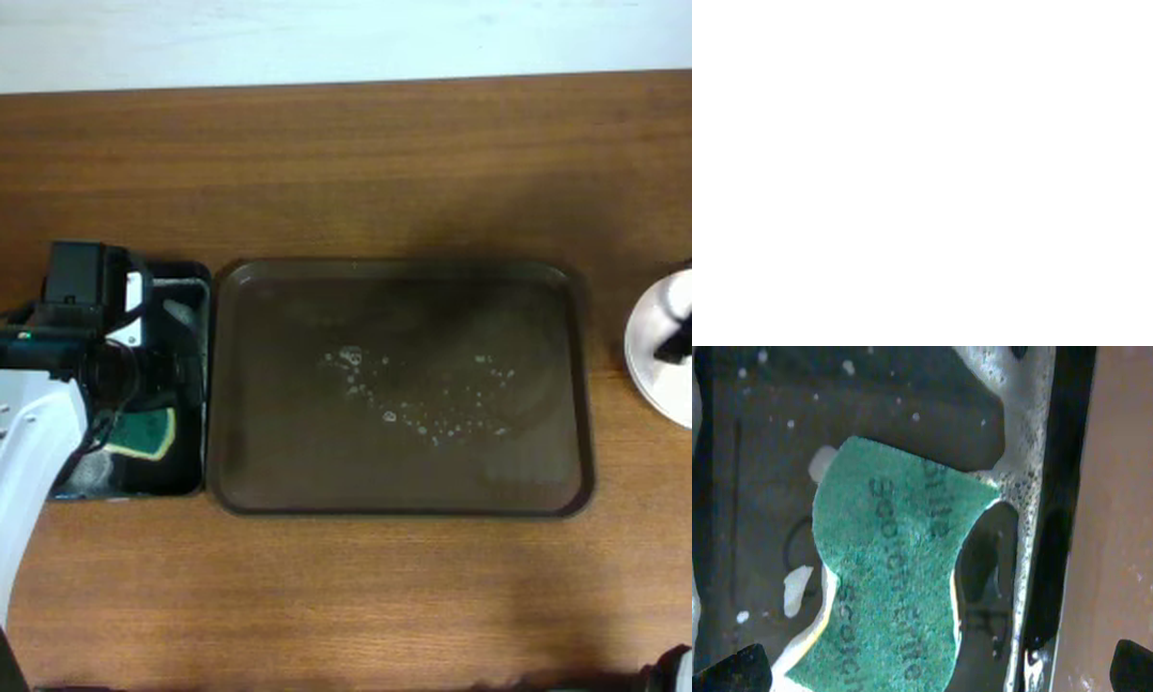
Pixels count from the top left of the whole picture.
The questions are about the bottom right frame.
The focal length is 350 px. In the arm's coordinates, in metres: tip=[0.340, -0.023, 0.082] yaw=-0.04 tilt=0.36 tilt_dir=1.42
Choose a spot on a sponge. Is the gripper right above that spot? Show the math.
Sponge: at (894, 593)
Going straight down, the gripper lands at: (935, 603)
Error right in the image ≈ -0.018 m
Error up in the image ≈ 0.004 m
Image right, in the arm's axes = (cos(yaw), sin(yaw)) = (cos(-0.04), sin(-0.04)) = (0.999, -0.040)
Image up, in the arm's axes = (-sin(yaw), cos(yaw)) = (0.040, 0.999)
Move = error right × image right + error up × image up = -0.018 × (0.999, -0.040) + 0.004 × (0.040, 0.999) = (-0.018, 0.005) m
Target = tip + move = (0.340, -0.023) + (-0.018, 0.005) = (0.322, -0.018) m
Length of the move = √((-0.018)² + 0.005²) = 0.019 m
Lined up (within 0.02 m)? 0.019 < 0.02, so yes
